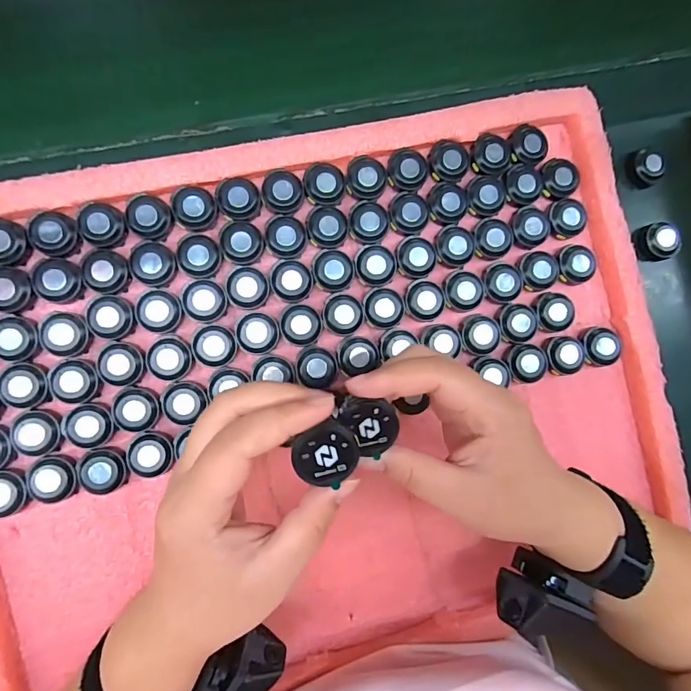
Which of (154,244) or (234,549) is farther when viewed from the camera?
(154,244)

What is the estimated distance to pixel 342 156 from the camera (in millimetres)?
304

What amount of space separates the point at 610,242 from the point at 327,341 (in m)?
0.230

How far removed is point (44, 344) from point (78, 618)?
18.0 cm

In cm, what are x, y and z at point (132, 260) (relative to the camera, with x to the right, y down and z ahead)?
(-14.3, -5.7, 28.6)

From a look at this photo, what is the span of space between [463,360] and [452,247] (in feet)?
0.277

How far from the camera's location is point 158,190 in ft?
0.941

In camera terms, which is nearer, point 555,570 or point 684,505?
point 555,570

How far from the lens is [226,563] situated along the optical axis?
0.175 metres

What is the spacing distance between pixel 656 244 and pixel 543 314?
12.2 centimetres

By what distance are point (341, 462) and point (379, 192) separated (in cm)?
20.7

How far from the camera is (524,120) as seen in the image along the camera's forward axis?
0.321 m

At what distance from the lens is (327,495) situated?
0.627 ft

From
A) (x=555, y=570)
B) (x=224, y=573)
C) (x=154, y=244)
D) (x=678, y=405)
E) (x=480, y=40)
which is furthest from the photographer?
(x=678, y=405)

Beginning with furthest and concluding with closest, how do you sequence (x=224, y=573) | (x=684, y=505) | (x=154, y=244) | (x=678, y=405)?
(x=678, y=405) > (x=684, y=505) > (x=154, y=244) > (x=224, y=573)

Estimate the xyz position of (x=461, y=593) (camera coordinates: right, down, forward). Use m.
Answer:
(0.086, 0.182, 0.315)

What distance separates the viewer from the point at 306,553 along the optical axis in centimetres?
18.7

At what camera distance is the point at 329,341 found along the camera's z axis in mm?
313

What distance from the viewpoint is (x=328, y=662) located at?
297 millimetres

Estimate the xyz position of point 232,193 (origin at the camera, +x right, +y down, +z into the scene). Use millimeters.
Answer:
(-77, -104, 293)

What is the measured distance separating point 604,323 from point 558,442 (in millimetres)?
99

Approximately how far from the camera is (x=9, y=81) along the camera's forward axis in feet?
1.083

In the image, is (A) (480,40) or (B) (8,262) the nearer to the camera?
(B) (8,262)
